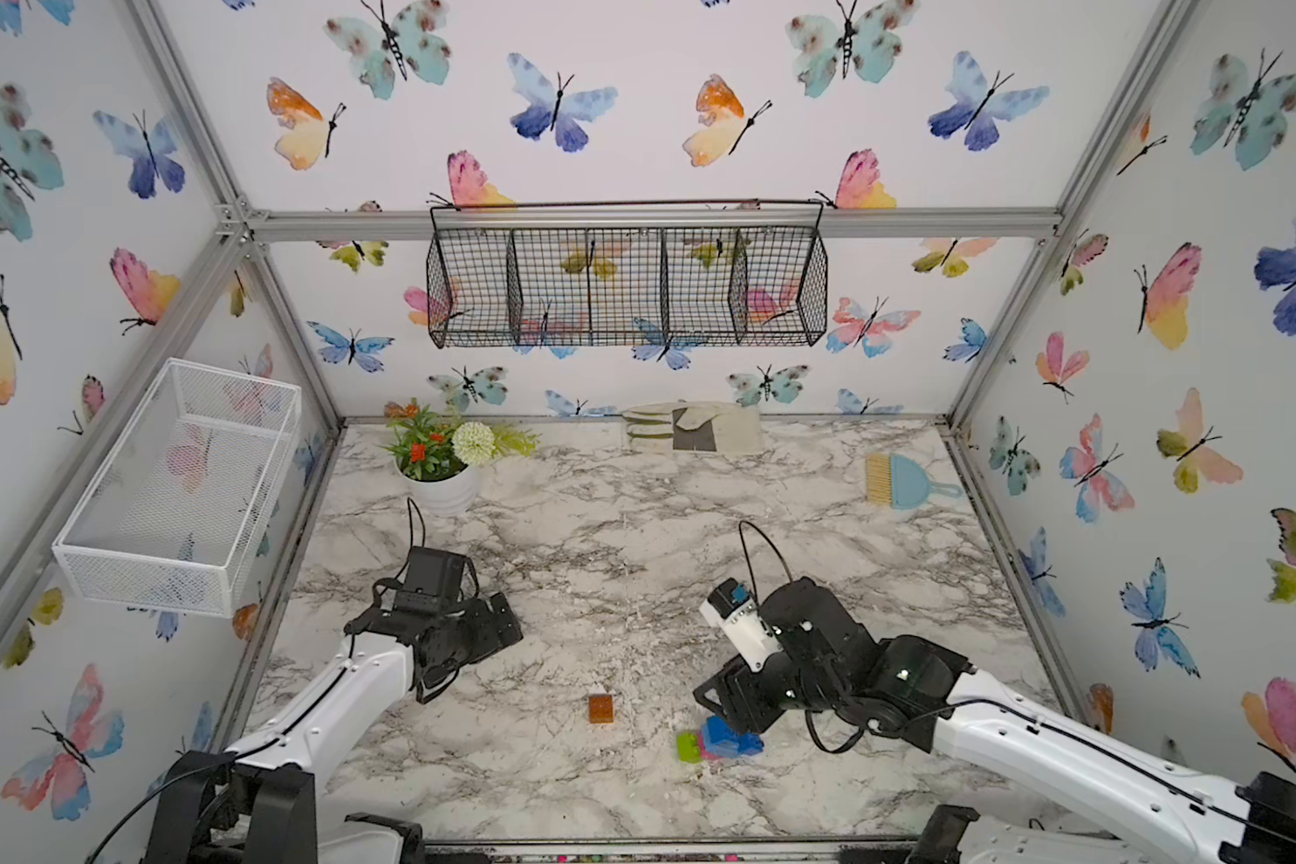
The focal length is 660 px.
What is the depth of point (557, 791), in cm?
82.6
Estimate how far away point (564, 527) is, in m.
1.081
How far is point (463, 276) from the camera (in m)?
0.999
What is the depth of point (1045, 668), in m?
0.950
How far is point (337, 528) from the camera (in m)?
1.086
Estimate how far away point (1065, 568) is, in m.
1.022
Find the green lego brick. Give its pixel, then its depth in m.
(688, 748), 0.835 m
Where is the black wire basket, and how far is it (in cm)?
(543, 272), 99.2 cm
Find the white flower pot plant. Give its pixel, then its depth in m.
(437, 456), 0.987 m
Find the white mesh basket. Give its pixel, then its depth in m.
(193, 476), 0.894 m
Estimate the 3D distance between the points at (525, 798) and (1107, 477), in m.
0.886
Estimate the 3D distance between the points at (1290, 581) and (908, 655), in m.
0.429
